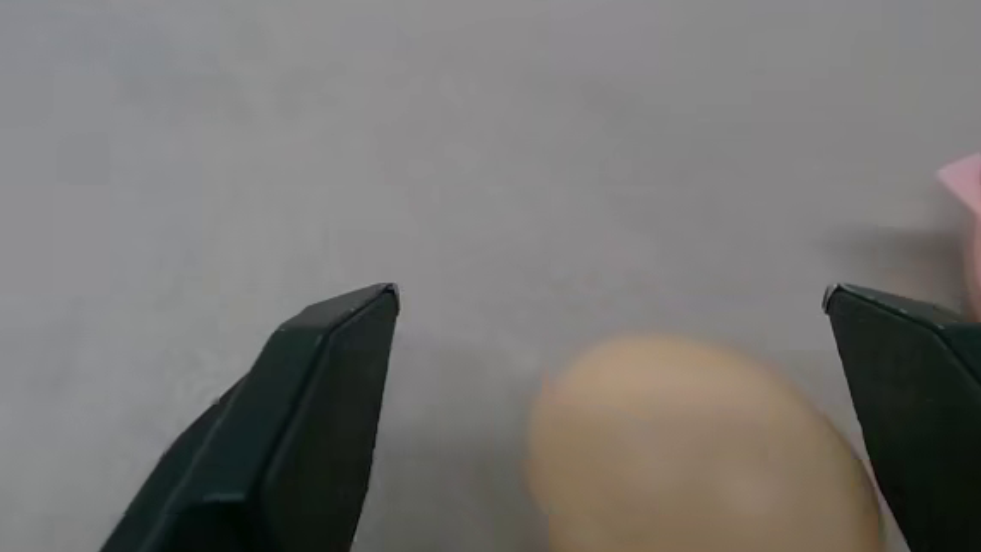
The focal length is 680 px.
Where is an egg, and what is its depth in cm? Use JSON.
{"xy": [710, 508], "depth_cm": 7.8}
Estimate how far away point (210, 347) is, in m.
0.121
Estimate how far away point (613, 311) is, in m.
0.130
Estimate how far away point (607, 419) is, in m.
0.088
